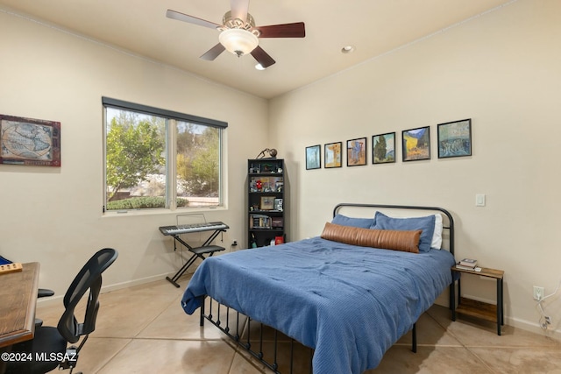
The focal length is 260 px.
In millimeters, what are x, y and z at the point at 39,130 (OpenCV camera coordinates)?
(-2568, -606, 2721)

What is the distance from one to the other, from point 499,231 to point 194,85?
4287mm

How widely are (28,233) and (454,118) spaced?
4675 millimetres

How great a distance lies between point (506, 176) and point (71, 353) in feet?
11.6

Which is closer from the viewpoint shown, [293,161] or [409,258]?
[409,258]

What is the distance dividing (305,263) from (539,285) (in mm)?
2112

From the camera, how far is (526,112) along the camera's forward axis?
7.74 ft

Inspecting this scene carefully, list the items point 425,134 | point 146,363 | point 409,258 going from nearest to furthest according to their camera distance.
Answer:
point 146,363 → point 409,258 → point 425,134

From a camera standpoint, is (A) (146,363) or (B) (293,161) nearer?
(A) (146,363)

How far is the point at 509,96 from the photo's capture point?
2447 millimetres

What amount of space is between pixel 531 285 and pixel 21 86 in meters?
5.33

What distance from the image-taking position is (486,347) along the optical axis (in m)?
2.09

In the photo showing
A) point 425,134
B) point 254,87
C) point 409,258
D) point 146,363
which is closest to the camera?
point 146,363

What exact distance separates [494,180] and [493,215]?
346mm

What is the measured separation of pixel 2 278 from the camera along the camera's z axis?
150 centimetres

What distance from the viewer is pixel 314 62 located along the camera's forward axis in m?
3.58

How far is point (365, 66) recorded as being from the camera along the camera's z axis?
11.7 ft

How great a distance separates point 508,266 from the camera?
2.44 meters

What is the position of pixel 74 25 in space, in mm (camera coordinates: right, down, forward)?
(-2272, -1783, 2828)

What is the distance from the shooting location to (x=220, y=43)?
224cm

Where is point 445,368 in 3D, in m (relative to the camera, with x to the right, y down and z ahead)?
(1.19, 1.31, 1.85)

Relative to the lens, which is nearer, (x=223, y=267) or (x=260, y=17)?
(x=223, y=267)

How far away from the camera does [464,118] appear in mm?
2711
